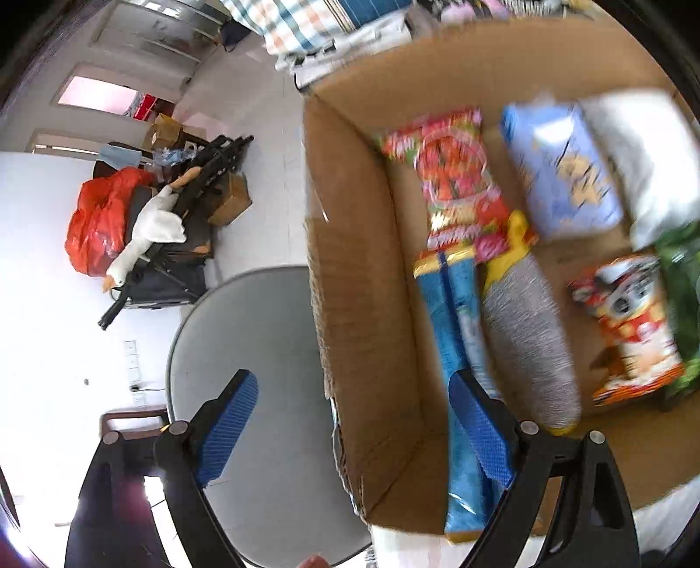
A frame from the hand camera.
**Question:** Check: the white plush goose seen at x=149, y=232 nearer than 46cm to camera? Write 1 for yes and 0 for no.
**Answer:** 0

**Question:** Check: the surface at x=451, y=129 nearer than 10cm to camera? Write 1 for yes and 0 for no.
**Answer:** 0

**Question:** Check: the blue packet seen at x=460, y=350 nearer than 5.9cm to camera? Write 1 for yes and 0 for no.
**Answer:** 0

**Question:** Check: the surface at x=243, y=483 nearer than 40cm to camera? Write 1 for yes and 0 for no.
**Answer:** 1

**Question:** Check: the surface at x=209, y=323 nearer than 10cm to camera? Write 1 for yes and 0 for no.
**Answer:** 0

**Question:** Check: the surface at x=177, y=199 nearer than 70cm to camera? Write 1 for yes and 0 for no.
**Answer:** 0

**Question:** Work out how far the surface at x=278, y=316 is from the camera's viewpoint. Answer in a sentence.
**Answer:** The depth is 26.3cm.

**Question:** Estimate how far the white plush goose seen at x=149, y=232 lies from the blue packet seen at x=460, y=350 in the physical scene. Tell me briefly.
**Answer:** Estimated: 129.1cm.

